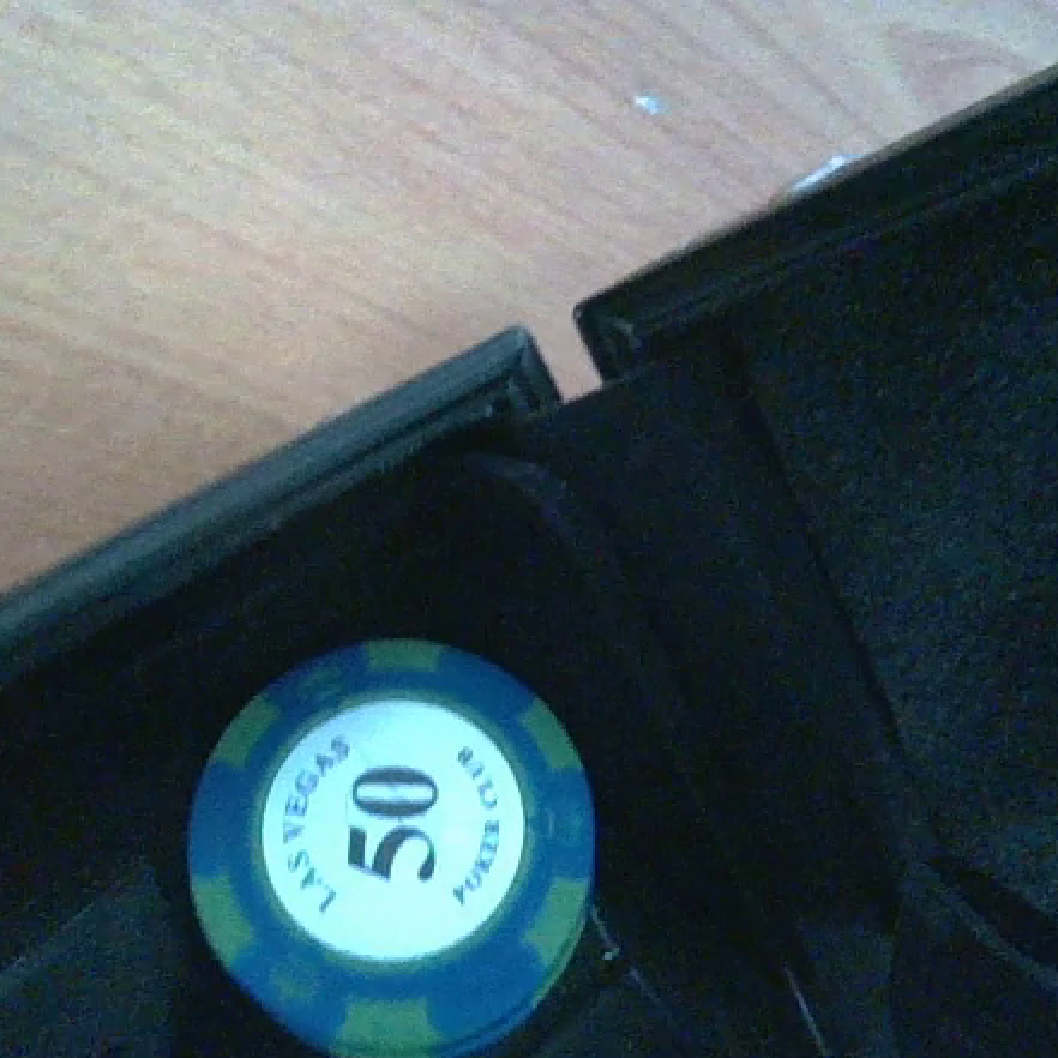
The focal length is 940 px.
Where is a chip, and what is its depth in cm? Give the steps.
Pixel: (392, 821)
Endpoints: (190, 854), (591, 854)
Span in pixels = 591 - 190 = 401 px
True span ≈ 3.9 cm
Distance from the camera = focal length × true span / span in pixels = 940 × 3.9 / 401 = 9.1 cm
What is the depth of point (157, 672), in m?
0.10
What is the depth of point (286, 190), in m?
0.11
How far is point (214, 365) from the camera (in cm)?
10.7
